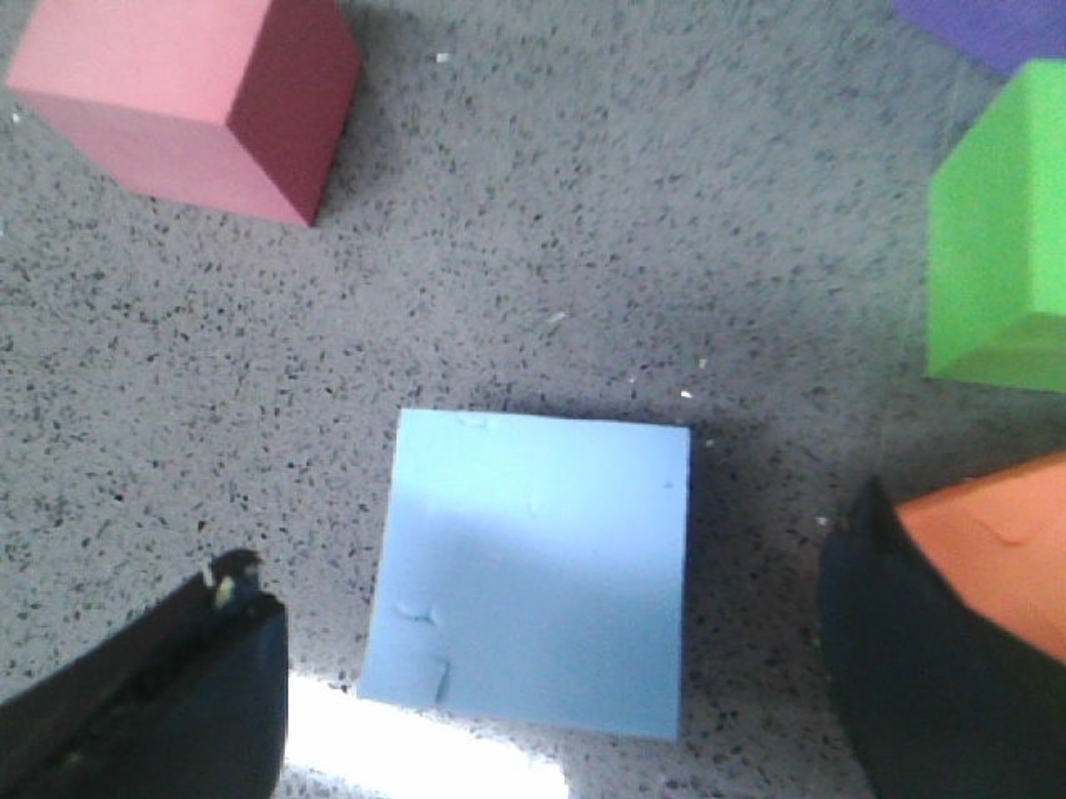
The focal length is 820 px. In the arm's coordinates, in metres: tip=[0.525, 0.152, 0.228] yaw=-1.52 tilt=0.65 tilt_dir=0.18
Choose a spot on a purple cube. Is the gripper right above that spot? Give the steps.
Purple cube: at (1005, 34)
Spot straight below the gripper: (571, 610)
Gap right in the picture: about 0.128 m
Gap up in the picture: about 0.161 m
Picture right, in the arm's axes = (cos(yaw), sin(yaw)) = (cos(-1.52), sin(-1.52)) = (0.051, -0.999)
Picture up, in the arm's axes = (-sin(yaw), cos(yaw)) = (0.999, 0.051)
Move = gap right * picture right + gap up * picture up = 0.128 * (0.051, -0.999) + 0.161 * (0.999, 0.051) = (0.167, -0.120) m
Target = tip + move = (0.525, 0.152) + (0.167, -0.120) = (0.692, 0.032) m
Length of the move = sqrt(0.167^2 + (-0.120)^2) = 0.206 m
Lined up (within 0.02 m)? 0.206 >= 0.02, so no
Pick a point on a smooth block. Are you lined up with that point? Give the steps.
Smooth block: at (530, 575)
Spot straight below the gripper: (571, 610)
Gap right in the picture: about -0.009 m
Gap up in the picture: about 0.006 m
Picture right, in the arm's axes = (cos(yaw), sin(yaw)) = (cos(-1.52), sin(-1.52)) = (0.051, -0.999)
Picture up, in the arm's axes = (-sin(yaw), cos(yaw)) = (0.999, 0.051)
Move = gap right * picture right + gap up * picture up = -0.009 * (0.051, -0.999) + 0.006 * (0.999, 0.051) = (0.006, 0.009) m
Target = tip + move = (0.525, 0.152) + (0.006, 0.009) = (0.531, 0.161) m
Length of the move = sqrt(0.006^2 + 0.009^2) = 0.011 m
Lined up (within 0.02 m)? 0.011 < 0.02, so yes
